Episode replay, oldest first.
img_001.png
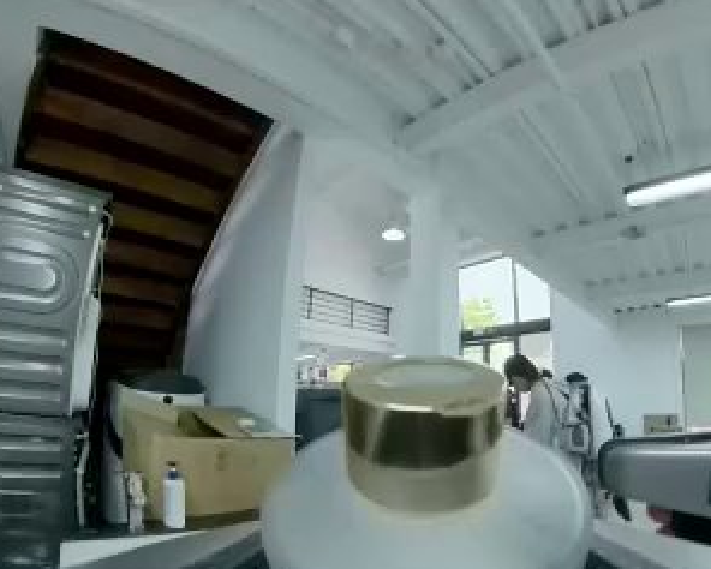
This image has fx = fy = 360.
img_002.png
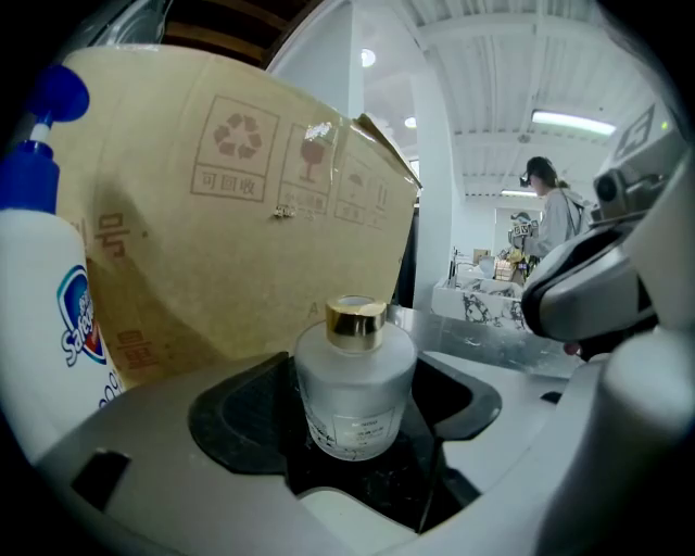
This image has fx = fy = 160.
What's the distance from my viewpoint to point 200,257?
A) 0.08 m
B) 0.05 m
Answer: A)
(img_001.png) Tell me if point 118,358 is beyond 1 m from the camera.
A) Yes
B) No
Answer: A)
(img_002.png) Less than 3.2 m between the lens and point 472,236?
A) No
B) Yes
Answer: A)
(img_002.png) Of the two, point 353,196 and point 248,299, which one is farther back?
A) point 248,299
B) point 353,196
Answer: B)
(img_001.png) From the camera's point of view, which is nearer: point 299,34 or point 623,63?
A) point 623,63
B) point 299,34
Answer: A)
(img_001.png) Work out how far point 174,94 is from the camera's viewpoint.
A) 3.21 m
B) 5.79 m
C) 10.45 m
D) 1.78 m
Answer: D)
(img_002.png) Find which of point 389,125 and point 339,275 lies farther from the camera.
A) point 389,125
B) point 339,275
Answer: A)
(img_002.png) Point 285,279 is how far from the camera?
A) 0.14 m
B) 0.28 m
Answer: A)
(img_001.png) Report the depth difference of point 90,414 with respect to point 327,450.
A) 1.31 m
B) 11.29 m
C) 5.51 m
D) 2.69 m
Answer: A)
